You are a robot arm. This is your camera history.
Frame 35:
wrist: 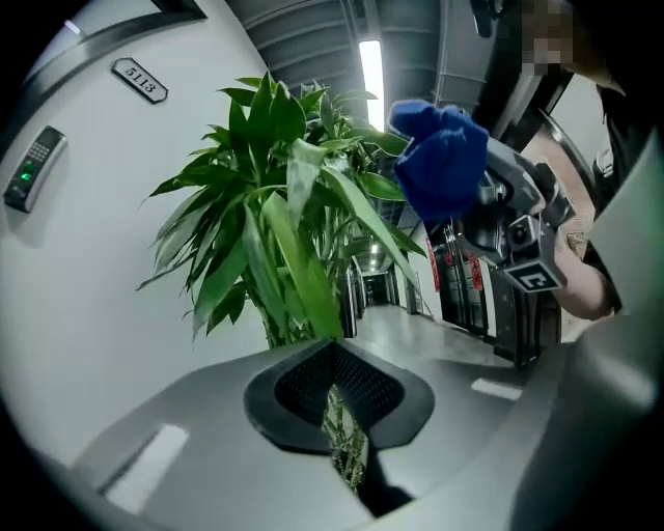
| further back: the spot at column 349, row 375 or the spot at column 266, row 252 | spot at column 266, row 252 |
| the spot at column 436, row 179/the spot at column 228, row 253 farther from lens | spot at column 228, row 253 |
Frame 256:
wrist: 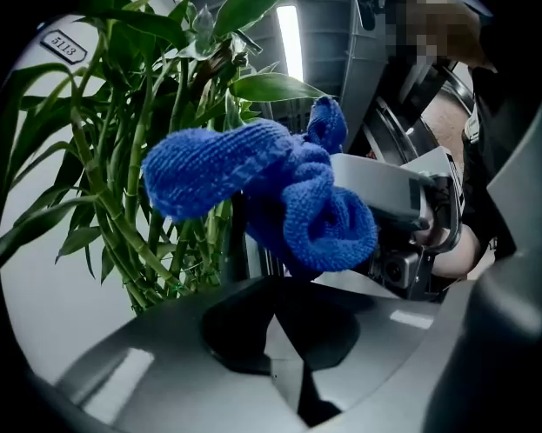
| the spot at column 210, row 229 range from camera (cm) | 23.9 |
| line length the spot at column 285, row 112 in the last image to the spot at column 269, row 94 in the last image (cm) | 249.5 |
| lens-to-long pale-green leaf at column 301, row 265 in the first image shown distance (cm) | 15.1 |
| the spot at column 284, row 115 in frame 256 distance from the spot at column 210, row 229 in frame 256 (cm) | 268.5 |
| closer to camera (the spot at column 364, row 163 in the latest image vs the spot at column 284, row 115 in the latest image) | spot at column 364, row 163 in the latest image |
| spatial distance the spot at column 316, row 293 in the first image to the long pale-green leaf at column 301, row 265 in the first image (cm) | 3.2 |
